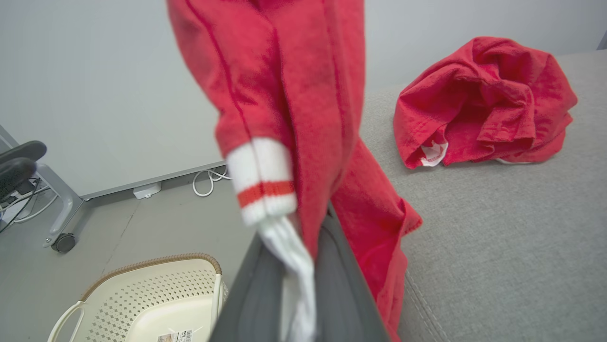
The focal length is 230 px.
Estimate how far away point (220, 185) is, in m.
0.873
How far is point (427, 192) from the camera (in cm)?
25.0
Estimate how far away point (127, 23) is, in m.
0.552
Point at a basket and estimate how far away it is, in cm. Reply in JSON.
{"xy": [154, 302], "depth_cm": 53.5}
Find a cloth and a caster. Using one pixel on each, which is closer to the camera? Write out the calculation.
Cloth: at (483, 106), depth: about 24.7 cm
Caster: at (64, 243), depth: about 72.1 cm
Compare the depths: 24.7 < 72.1
Closer: cloth
